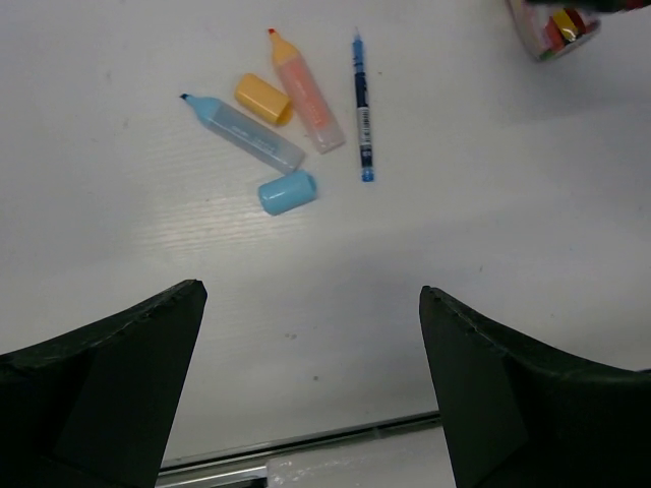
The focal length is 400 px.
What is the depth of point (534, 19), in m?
0.294
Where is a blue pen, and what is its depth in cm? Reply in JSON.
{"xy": [358, 46], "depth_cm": 31.3}
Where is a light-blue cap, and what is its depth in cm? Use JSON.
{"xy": [292, 190], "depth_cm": 30.1}
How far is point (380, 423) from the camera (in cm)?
32.6
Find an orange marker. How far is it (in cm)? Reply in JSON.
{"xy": [292, 70], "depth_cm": 30.3}
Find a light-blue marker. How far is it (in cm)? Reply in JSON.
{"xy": [216, 114], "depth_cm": 30.1}
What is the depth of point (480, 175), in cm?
32.5
